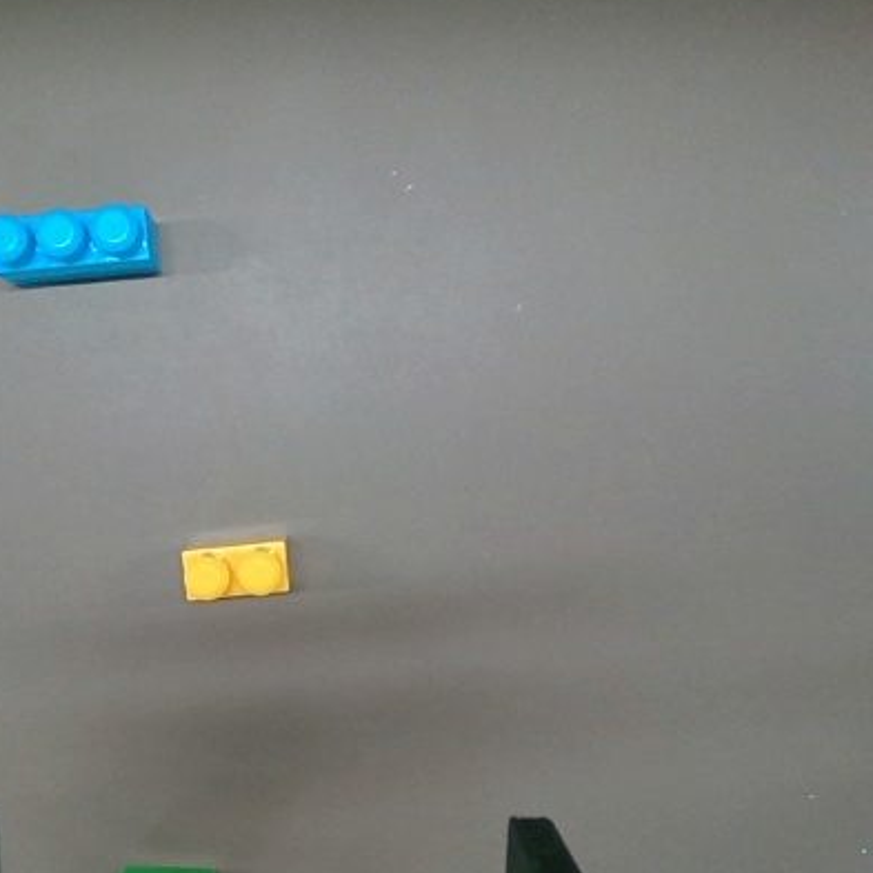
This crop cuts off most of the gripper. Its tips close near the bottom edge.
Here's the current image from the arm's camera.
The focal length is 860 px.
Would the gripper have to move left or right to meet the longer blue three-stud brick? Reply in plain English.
Left for the longer blue three-stud brick.
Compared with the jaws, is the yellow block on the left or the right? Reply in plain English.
Hmm, left.
